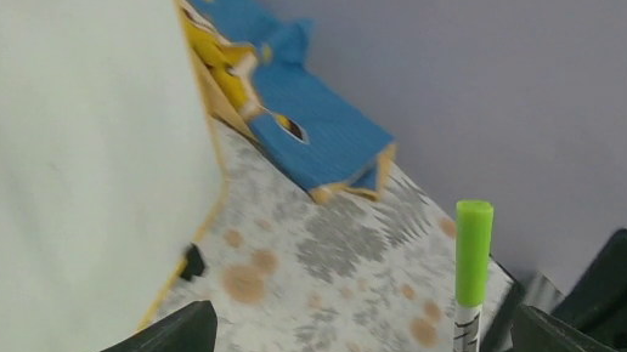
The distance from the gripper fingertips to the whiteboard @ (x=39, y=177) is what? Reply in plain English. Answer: Approximately 9.4 inches.
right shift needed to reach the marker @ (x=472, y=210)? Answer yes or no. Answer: yes
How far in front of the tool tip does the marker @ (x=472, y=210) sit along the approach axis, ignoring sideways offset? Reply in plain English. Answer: Roughly 1.4 inches ahead of the tips.
